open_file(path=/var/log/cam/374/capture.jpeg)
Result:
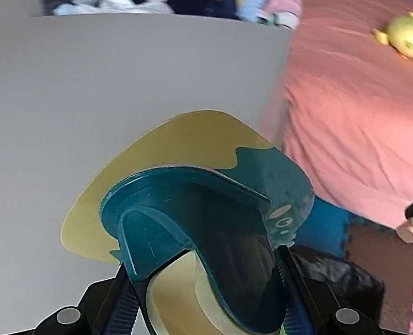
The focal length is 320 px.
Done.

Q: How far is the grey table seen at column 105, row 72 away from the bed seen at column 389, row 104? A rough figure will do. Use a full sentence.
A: The estimated distance from the bed seen at column 389, row 104 to the grey table seen at column 105, row 72 is 0.70 meters.
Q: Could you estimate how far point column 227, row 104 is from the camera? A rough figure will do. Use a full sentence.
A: Along the camera's viewing axis, point column 227, row 104 is 0.28 meters out.
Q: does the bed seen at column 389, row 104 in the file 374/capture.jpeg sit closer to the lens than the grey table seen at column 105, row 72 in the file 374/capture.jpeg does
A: No.
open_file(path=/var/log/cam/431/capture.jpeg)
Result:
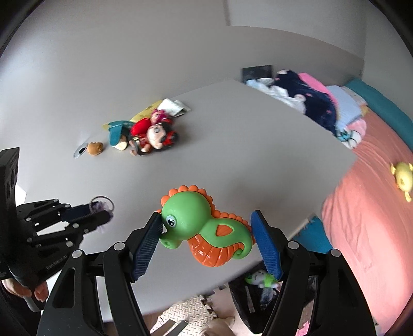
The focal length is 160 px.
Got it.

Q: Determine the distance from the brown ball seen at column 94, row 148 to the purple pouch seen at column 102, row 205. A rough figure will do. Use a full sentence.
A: The straight-line distance between the brown ball seen at column 94, row 148 and the purple pouch seen at column 102, row 205 is 0.24 meters.
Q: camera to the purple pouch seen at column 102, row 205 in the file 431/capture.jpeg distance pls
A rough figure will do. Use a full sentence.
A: The estimated depth of the purple pouch seen at column 102, row 205 in the file 431/capture.jpeg from the camera is 0.17 meters.
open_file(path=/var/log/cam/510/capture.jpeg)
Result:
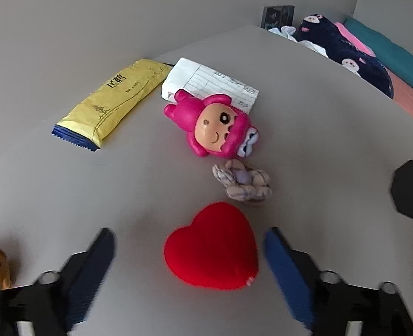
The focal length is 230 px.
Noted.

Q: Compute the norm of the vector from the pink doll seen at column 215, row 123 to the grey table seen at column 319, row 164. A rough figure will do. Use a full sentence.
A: The 3D distance between the pink doll seen at column 215, row 123 and the grey table seen at column 319, row 164 comes to 0.10 meters.
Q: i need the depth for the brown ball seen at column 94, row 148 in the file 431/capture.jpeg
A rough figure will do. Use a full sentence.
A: The estimated depth of the brown ball seen at column 94, row 148 in the file 431/capture.jpeg from the camera is 0.32 meters.
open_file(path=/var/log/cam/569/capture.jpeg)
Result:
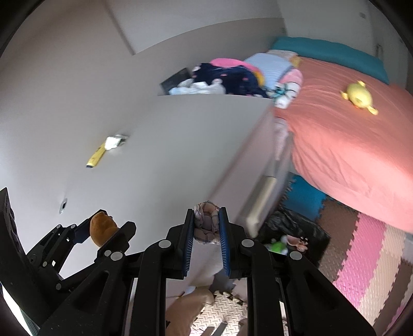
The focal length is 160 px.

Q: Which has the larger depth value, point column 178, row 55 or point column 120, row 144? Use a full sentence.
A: Of point column 178, row 55 and point column 120, row 144, the camera is farther from point column 178, row 55.
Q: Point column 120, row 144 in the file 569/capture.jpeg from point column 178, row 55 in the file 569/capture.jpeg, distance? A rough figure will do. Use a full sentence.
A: Point column 120, row 144 in the file 569/capture.jpeg and point column 178, row 55 in the file 569/capture.jpeg are 0.50 meters apart.
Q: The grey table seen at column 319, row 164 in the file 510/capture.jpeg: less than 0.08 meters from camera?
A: No.
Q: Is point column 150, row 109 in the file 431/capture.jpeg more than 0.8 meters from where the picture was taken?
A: No.
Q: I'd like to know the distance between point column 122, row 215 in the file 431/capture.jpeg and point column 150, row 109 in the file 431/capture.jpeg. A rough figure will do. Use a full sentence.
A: The real-world distance between point column 122, row 215 in the file 431/capture.jpeg and point column 150, row 109 in the file 431/capture.jpeg is approximately 0.30 meters.
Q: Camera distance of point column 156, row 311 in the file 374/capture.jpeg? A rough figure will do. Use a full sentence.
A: Seen from the camera, point column 156, row 311 in the file 374/capture.jpeg lies at a depth of 0.09 meters.
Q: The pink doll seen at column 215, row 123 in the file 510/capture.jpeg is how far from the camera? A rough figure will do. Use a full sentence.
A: The distance between the lens and the pink doll seen at column 215, row 123 in the file 510/capture.jpeg is 0.14 meters.
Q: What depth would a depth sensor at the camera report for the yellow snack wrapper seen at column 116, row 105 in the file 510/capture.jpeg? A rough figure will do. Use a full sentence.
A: From where the picture was taken, the yellow snack wrapper seen at column 116, row 105 in the file 510/capture.jpeg is about 0.17 meters away.
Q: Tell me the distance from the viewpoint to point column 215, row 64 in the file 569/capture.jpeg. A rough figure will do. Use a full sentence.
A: The camera sees point column 215, row 64 in the file 569/capture.jpeg at a depth of 0.58 meters.
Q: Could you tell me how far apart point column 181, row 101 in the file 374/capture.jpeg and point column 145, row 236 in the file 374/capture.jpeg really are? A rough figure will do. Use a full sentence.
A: distance from point column 181, row 101 in the file 374/capture.jpeg to point column 145, row 236 in the file 374/capture.jpeg is roughly 0.21 meters
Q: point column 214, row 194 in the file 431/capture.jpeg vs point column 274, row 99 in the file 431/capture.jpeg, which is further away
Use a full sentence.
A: Measured from the camera, the farther of point column 214, row 194 in the file 431/capture.jpeg and point column 274, row 99 in the file 431/capture.jpeg is point column 274, row 99 in the file 431/capture.jpeg.
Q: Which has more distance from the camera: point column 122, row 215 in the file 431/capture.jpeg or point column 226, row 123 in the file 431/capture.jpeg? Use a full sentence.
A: As for point column 226, row 123 in the file 431/capture.jpeg and point column 122, row 215 in the file 431/capture.jpeg, the farther away is point column 226, row 123 in the file 431/capture.jpeg.
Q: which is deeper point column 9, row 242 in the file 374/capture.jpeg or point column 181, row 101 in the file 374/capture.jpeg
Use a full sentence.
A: Checking point column 9, row 242 in the file 374/capture.jpeg against point column 181, row 101 in the file 374/capture.jpeg, the farther from the camera turns out to be point column 181, row 101 in the file 374/capture.jpeg.
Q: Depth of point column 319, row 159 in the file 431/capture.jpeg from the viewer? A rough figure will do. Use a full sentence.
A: As far as I can tell, point column 319, row 159 in the file 431/capture.jpeg is 0.24 meters from the camera.
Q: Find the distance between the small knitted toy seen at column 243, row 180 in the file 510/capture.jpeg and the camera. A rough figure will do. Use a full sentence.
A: The small knitted toy seen at column 243, row 180 in the file 510/capture.jpeg appears at a camera distance of 0.14 meters.
